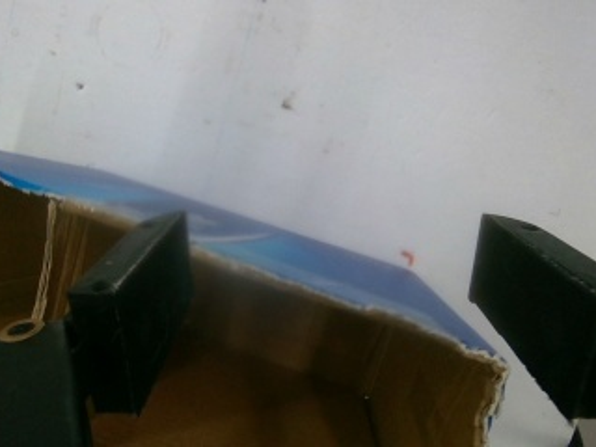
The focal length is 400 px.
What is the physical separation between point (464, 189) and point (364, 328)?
118mm

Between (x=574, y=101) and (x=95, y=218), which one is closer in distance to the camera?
(x=95, y=218)

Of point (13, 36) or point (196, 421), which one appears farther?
point (13, 36)

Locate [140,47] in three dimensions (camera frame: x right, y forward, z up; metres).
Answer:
(-0.115, 0.290, 0.128)

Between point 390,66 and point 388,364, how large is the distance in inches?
7.80

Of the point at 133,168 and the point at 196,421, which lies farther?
the point at 133,168

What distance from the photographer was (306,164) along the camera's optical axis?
0.28 metres

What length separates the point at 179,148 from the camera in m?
0.29

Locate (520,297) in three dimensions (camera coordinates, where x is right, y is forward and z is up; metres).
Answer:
(0.048, 0.088, -0.016)

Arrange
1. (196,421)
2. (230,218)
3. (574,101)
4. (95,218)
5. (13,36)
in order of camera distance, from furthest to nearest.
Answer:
(13,36) > (574,101) > (230,218) > (196,421) > (95,218)

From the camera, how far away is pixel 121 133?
294 millimetres

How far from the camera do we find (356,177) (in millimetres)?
281

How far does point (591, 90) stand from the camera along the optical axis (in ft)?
0.87

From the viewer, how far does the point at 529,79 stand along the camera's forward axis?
0.883 feet

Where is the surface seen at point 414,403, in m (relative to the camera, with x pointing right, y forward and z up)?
(0.055, 0.192, -0.085)

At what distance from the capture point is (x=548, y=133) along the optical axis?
0.27 m

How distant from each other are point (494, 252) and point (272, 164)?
20.5 centimetres

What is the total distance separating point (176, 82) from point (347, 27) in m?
0.13

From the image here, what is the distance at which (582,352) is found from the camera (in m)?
0.07

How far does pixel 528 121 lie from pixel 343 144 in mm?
123

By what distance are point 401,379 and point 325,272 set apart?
103 mm

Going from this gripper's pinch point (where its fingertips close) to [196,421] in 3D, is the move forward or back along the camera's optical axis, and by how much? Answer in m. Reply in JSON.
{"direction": "forward", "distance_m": 0.083}

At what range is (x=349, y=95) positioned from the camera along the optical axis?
0.28 metres

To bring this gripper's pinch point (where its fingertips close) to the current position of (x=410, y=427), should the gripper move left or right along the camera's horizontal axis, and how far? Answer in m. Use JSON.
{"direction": "right", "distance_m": 0.044}

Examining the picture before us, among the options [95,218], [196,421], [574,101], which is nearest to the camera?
[95,218]

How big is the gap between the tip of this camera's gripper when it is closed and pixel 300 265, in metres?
0.05

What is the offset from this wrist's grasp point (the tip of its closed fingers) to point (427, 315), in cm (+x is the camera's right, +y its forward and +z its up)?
(3.7, 3.2, -2.6)
